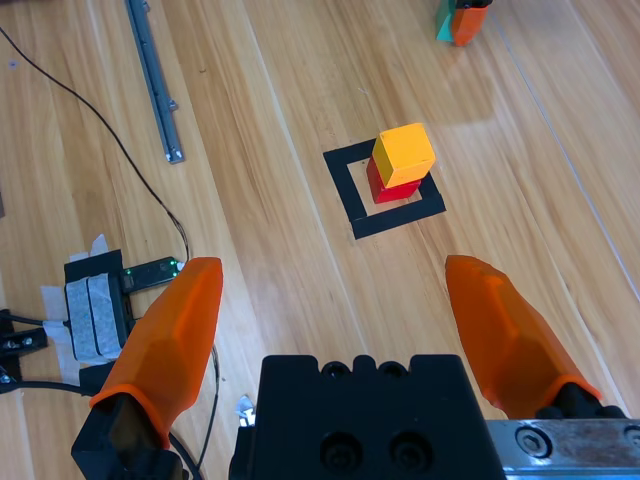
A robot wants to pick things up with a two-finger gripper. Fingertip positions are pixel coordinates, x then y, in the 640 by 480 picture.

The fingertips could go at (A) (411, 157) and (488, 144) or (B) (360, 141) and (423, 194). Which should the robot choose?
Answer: B

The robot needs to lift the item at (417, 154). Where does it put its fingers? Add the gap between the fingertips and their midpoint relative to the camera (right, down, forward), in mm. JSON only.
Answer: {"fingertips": [[352, 162], [440, 150]], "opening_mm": 86, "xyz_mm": [73, -87, 371]}

